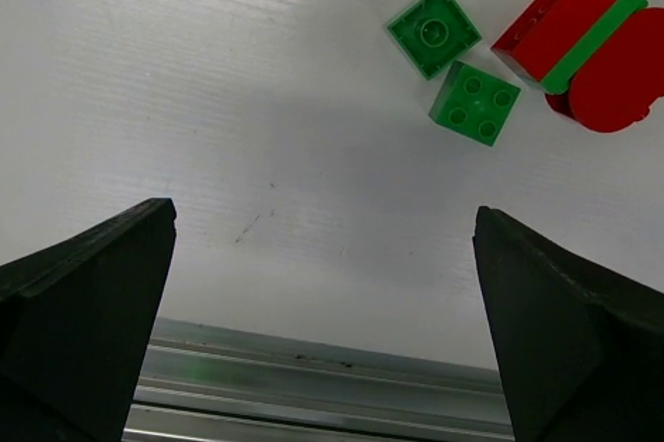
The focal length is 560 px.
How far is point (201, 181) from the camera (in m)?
0.290
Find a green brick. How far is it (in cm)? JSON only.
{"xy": [433, 30], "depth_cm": 25.9}
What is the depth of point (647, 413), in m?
0.065
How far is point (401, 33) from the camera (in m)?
0.259
